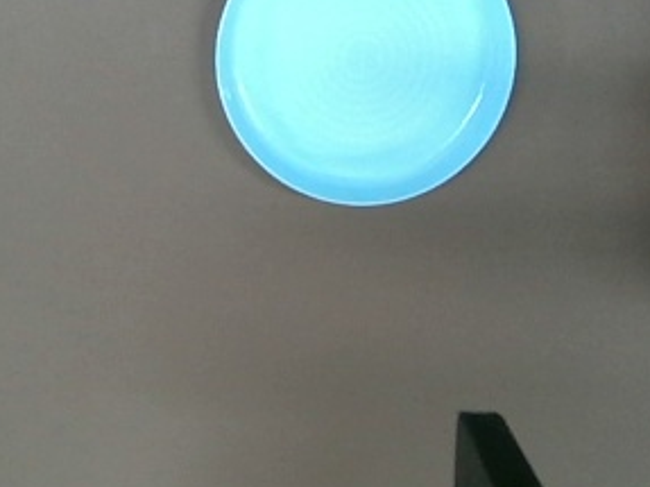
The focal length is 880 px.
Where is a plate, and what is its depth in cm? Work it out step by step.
Location: (368, 30)
Endpoints: (216, 56), (515, 56)
Apparent size = 515 - 216 = 299 px
Actual size ~ 18.6 cm
Distance from the camera = focal length * actual size / apparent size = 880 * 18.6 / 299 = 54.7 cm
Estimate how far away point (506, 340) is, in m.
0.595
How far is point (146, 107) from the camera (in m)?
0.569
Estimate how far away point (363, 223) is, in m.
0.582
